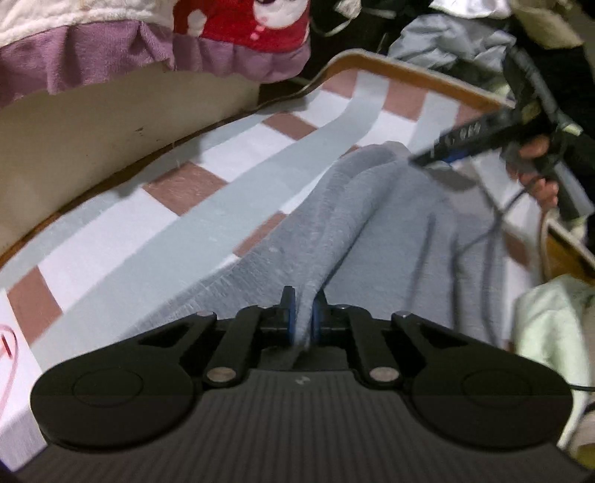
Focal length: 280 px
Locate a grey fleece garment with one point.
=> (375,223)
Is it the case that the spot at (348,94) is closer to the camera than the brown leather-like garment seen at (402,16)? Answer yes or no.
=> I don't see any brown leather-like garment in this image.
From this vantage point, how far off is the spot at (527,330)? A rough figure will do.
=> About 184 mm
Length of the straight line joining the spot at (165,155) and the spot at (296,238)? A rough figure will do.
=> About 222 mm
